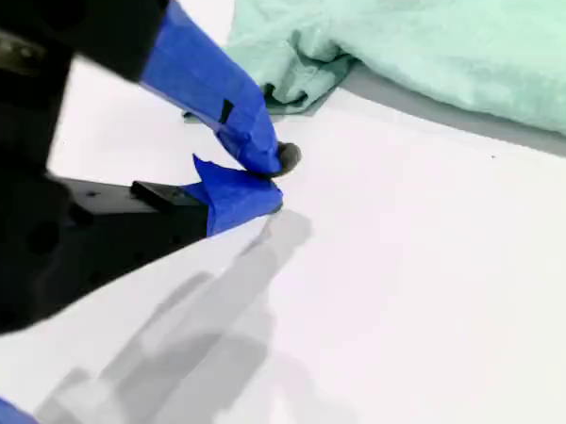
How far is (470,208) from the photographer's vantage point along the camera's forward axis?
0.359 ft

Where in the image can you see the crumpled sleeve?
[290,63]

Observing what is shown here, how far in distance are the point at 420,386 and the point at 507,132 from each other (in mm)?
84

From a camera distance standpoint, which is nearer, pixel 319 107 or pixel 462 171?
pixel 462 171

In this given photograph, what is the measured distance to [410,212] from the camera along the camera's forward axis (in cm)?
11.7

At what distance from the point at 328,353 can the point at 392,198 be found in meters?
0.054

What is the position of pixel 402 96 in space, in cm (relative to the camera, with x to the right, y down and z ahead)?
(4.7, -4.6, 14.5)

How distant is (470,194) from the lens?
0.112m

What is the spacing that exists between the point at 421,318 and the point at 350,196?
4.9 cm

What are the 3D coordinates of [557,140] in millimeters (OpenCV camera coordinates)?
(83, -22, 109)

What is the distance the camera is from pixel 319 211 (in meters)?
0.132

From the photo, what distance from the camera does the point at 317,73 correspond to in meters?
0.165

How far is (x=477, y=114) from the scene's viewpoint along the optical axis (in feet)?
0.413

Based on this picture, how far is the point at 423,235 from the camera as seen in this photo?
0.364 feet

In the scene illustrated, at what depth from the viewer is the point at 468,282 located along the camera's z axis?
98 mm

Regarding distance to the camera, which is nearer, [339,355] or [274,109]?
[339,355]
